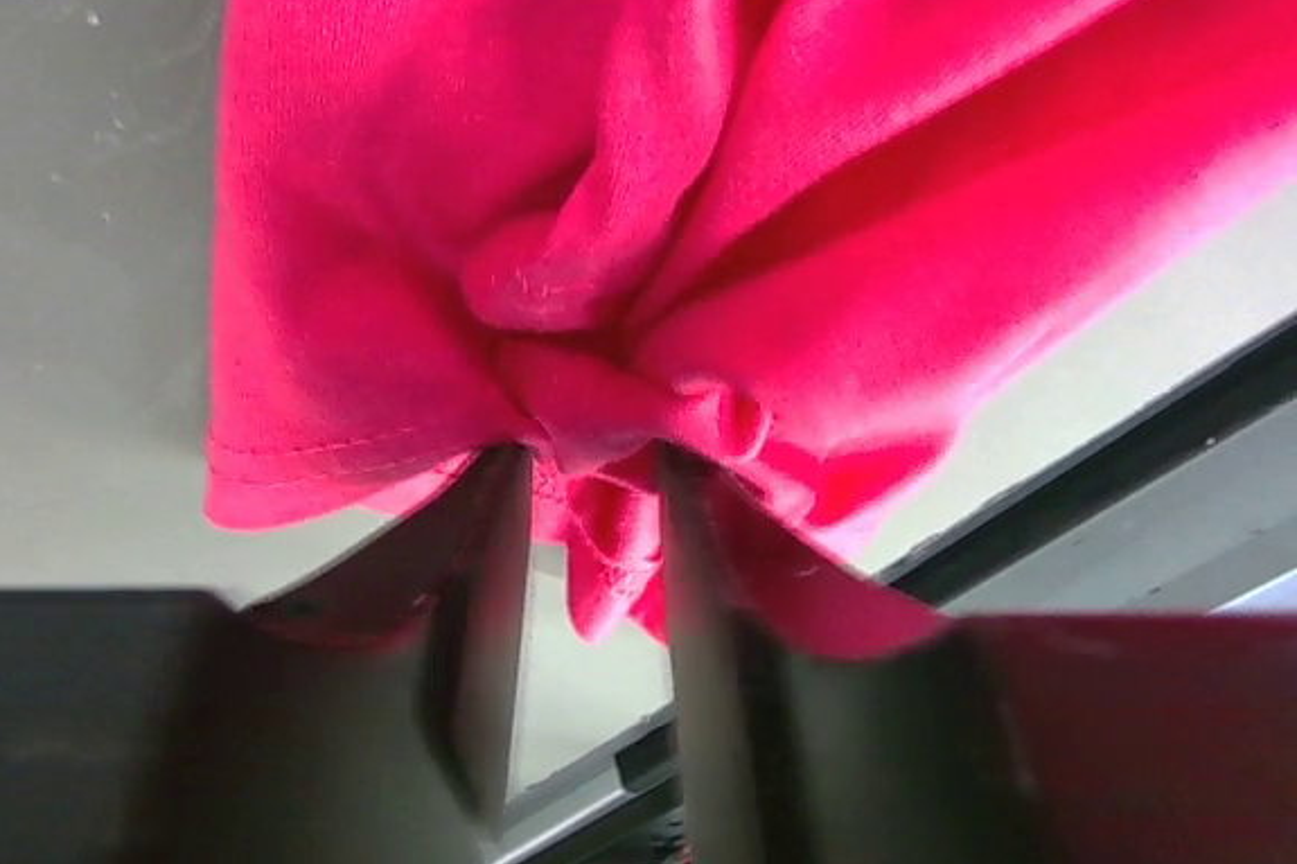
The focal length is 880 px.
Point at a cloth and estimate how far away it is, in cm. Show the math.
Location: (718, 120)
Edge pixels: (217, 212), (1237, 212)
Apparent size = 1237 − 217 = 1020 px
Real size ≈ 11.7 cm
Depth = focal length × real size ÷ apparent size = 880 × 11.7 ÷ 1020 = 10.1 cm
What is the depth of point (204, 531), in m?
0.153
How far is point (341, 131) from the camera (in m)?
0.100
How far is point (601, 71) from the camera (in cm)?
9.8
